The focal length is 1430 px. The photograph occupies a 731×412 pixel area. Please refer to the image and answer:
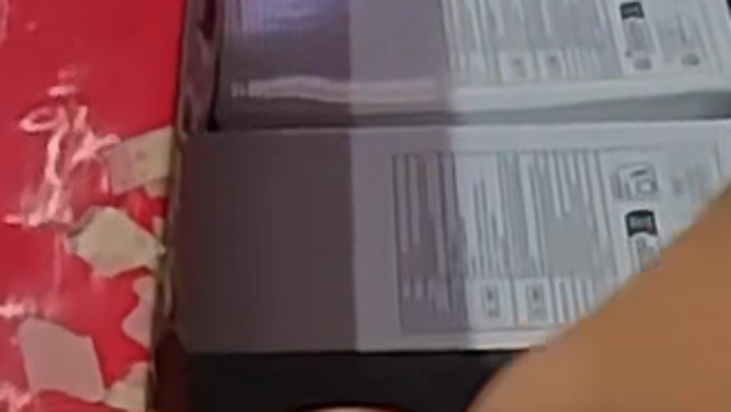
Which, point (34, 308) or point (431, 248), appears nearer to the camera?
point (34, 308)

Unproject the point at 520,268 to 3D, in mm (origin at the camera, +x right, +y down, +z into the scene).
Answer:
(66, 26, 615)

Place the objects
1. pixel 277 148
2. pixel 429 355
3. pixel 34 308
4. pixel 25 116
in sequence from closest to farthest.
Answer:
pixel 34 308, pixel 25 116, pixel 429 355, pixel 277 148

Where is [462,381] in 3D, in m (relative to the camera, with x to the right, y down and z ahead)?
(0.040, 0.072, 0.590)

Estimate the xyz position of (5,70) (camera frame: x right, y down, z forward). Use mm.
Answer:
(-110, -41, 432)

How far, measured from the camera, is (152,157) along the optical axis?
16.04 inches

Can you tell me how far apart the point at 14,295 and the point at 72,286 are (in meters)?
0.018

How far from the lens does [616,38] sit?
2.323 ft

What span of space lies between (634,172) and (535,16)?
104 mm

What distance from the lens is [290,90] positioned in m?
0.662

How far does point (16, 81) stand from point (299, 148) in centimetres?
24.2

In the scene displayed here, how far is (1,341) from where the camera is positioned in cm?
37.1

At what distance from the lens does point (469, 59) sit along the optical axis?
68.6 centimetres

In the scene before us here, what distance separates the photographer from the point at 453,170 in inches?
25.29

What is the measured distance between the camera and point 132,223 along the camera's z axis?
0.395 m

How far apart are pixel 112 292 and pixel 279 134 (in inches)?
11.12

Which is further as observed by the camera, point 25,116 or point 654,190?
point 654,190

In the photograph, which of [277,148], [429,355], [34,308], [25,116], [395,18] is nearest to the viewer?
[34,308]

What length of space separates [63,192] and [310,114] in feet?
0.888

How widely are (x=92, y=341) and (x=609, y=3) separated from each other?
16.17 inches

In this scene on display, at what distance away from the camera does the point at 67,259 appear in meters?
0.384

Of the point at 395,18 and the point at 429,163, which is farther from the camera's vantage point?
the point at 395,18

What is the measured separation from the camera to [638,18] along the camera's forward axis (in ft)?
2.287
